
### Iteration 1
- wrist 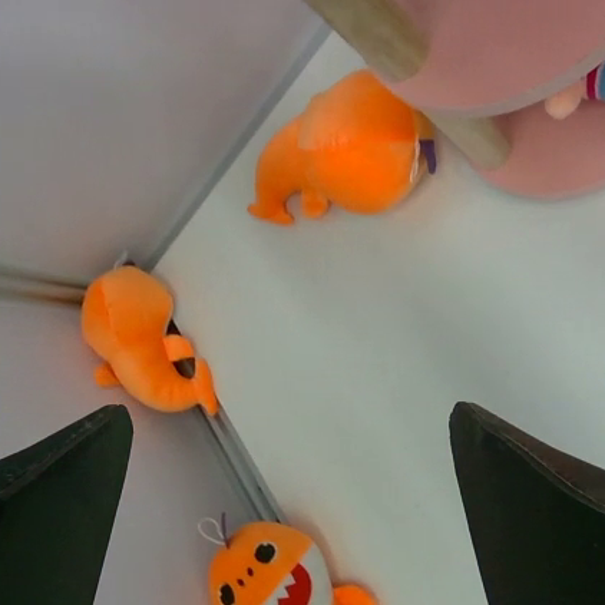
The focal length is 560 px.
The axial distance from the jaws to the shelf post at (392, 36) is 0.24 metres.

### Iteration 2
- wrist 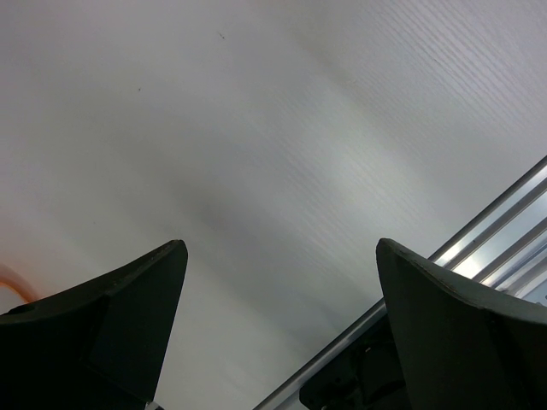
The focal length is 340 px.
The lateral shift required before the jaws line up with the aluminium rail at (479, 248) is 0.19 metres to the right.
